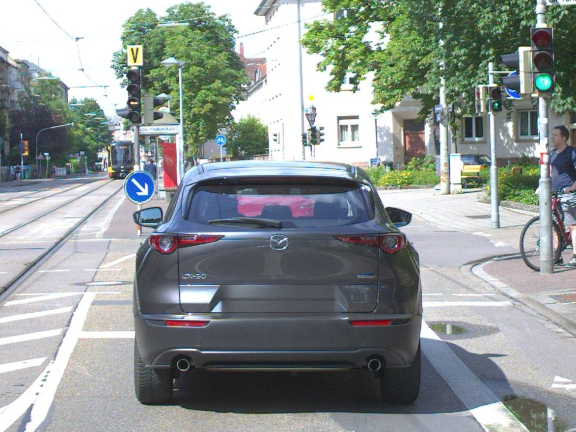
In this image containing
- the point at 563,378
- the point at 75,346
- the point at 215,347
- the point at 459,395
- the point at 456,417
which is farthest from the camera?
the point at 75,346

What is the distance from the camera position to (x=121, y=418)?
10.1 meters

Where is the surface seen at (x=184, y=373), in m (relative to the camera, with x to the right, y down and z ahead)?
(-0.60, 0.91, 9.81)

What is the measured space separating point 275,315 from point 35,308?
7.67 meters

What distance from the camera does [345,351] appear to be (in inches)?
380

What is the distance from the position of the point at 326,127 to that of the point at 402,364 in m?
66.5

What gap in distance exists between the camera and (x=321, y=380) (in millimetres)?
9862

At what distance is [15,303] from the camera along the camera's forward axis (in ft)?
58.2

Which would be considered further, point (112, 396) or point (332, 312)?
point (112, 396)

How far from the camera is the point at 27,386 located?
1131cm

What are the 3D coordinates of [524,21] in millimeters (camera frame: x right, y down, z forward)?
(5948, -4852, 42143)

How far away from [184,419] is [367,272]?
137 centimetres

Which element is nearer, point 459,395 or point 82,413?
point 82,413

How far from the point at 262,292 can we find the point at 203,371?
650 millimetres

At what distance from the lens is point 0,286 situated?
19.9m

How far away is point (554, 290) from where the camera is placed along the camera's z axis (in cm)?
1890

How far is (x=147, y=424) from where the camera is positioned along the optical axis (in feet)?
32.2

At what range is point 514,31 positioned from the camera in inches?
1561

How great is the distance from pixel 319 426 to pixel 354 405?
14.4 inches

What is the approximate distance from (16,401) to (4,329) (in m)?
4.32

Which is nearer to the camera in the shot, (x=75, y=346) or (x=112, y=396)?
(x=112, y=396)

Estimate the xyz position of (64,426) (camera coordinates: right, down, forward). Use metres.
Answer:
(-1.29, 1.20, 9.71)

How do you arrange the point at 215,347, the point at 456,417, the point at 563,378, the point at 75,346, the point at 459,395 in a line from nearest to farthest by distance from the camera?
the point at 215,347
the point at 456,417
the point at 459,395
the point at 563,378
the point at 75,346
